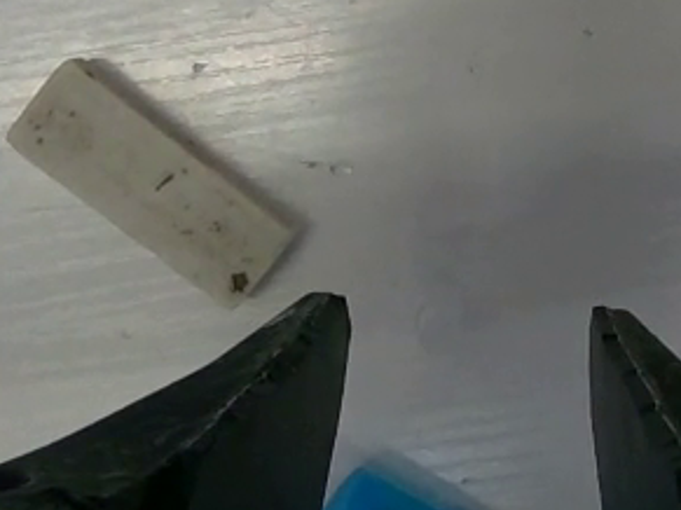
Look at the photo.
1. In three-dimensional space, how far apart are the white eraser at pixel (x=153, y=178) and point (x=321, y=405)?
Around 65 millimetres, point to point.
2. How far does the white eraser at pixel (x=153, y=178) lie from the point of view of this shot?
Close to 183 millimetres.
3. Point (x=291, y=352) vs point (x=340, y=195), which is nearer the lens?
Pretty sure it's point (x=291, y=352).
